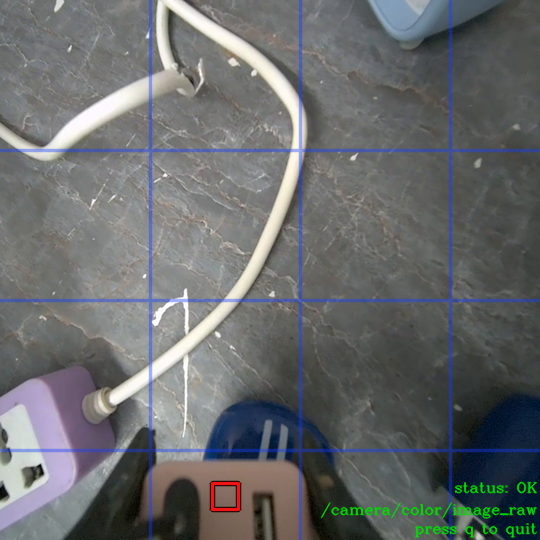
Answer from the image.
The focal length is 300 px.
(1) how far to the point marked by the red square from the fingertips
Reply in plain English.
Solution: From the fingertips, the distance to the point marked by the red square comes to 0.024m.
